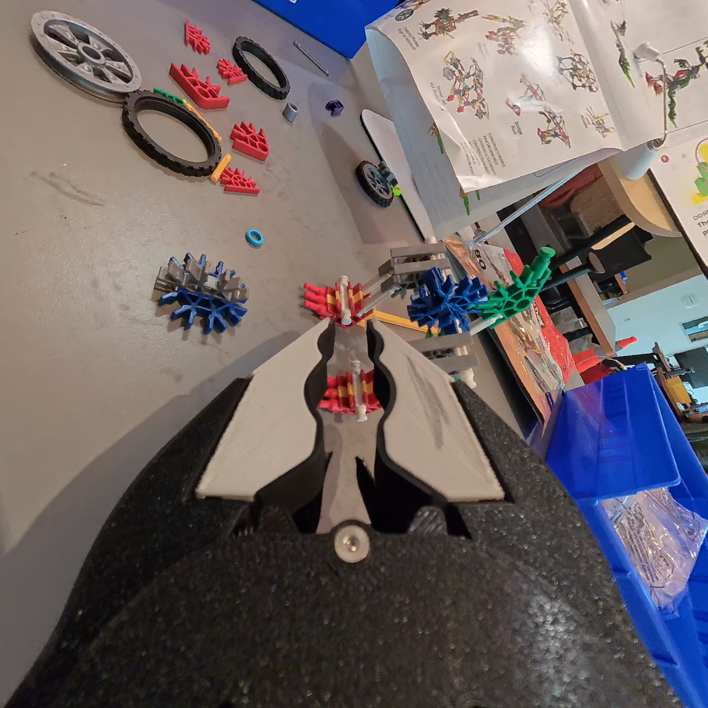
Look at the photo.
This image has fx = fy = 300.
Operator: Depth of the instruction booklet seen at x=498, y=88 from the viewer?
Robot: 20.2 cm
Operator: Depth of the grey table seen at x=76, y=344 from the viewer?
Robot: 10.3 cm
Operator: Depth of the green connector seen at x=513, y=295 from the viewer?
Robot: 14.2 cm
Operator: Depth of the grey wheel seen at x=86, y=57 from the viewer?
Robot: 13.6 cm
